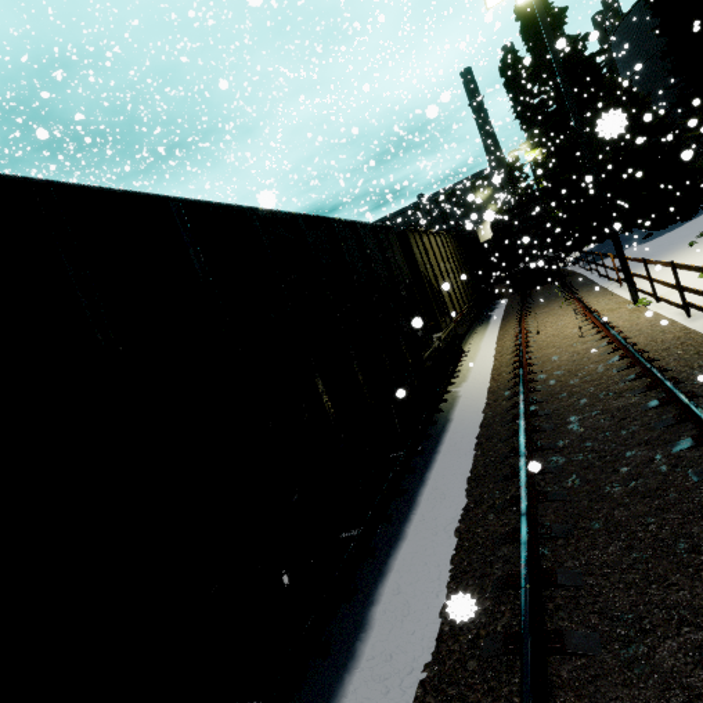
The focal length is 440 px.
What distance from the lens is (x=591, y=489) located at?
5102mm

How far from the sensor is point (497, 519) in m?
5.22

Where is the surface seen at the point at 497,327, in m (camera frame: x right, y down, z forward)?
(6.24, -1.02, 18.96)

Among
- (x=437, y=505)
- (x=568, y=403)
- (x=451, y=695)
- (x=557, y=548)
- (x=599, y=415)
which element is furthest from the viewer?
(x=568, y=403)

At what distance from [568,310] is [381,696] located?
15.3m

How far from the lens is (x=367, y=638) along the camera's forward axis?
4112mm

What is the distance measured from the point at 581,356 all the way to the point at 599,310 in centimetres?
482

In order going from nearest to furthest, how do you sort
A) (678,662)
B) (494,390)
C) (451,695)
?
(678,662)
(451,695)
(494,390)

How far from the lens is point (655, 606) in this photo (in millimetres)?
3372

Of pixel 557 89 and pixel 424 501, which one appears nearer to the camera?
pixel 424 501

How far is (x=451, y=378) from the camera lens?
1253 centimetres

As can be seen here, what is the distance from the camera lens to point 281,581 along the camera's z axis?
3.73 meters

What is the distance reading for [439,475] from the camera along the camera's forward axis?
6.95 m

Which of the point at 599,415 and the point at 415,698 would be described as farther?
the point at 599,415

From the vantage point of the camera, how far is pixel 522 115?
33622 millimetres

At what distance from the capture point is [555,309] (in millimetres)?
17384

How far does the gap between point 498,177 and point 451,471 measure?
4333mm

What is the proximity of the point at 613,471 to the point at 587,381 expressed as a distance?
11.8 feet

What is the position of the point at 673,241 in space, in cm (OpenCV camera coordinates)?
(1464, -498, 2041)

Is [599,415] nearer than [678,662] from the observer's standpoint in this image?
No

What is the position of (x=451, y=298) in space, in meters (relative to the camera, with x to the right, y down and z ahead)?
(3.18, -1.67, 14.02)

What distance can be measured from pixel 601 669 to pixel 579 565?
1075 mm

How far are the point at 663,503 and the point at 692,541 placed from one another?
2.10ft
